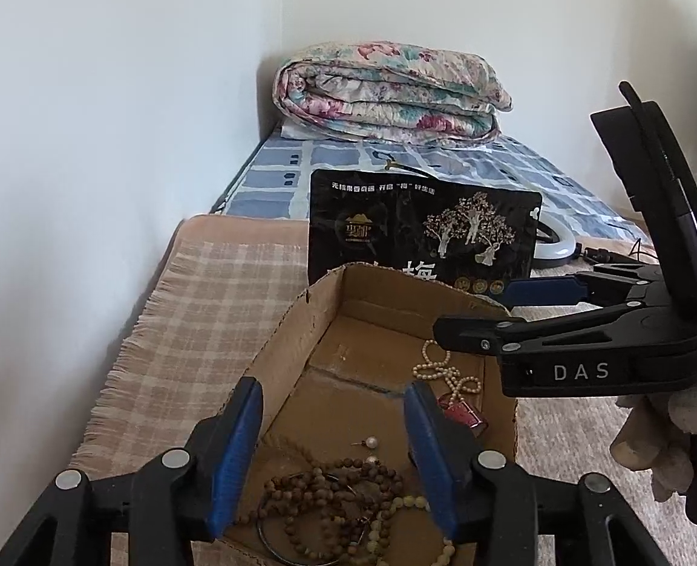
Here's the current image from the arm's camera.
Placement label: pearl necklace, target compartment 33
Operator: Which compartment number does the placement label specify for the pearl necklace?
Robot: Compartment 33
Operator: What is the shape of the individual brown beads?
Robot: Round
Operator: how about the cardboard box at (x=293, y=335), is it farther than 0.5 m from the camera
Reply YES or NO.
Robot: NO
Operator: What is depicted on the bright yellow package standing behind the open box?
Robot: The package is black; it depicts trees.
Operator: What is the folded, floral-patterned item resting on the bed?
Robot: Quilt
